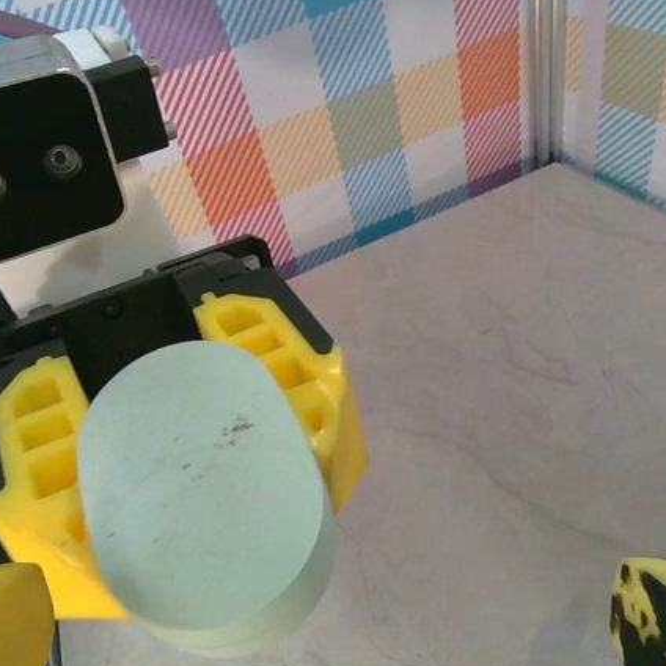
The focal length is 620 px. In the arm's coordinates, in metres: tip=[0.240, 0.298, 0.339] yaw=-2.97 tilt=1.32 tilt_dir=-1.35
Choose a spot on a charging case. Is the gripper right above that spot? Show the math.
Charging case: pixel (203, 503)
Where the gripper would land: (329, 594)
Error right in the image ≈ -0.020 m
Error up in the image ≈ 0.014 m
Image right, in the arm's axes = (cos(yaw), sin(yaw)) = (cos(-2.97), sin(-2.97)) = (-0.985, -0.171)
Image up, in the arm's axes = (-sin(yaw), cos(yaw)) = (0.171, -0.985)
Move = error right × image right + error up × image up = -0.020 × (-0.985, -0.171) + 0.014 × (0.171, -0.985) = (0.022, -0.010) m
Target = tip + move = (0.240, 0.298) + (0.022, -0.010) = (0.262, 0.288) m
Distance to move = √(0.022² + (-0.010)²) = 0.024 m
Lined up (within 0.02 m)? 0.024 ≥ 0.02, so no
